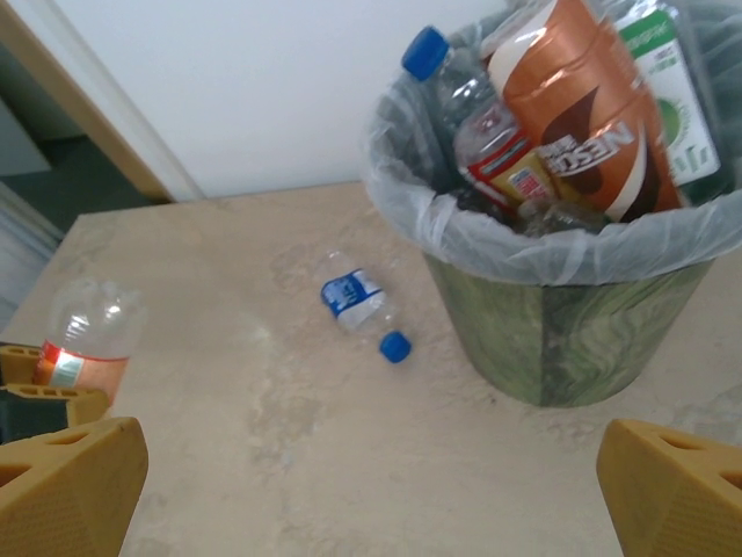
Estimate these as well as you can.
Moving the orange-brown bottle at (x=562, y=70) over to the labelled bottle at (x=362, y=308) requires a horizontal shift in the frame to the left.
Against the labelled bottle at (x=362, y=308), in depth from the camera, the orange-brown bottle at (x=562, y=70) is closer.
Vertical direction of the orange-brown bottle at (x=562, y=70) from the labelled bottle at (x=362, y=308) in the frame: up
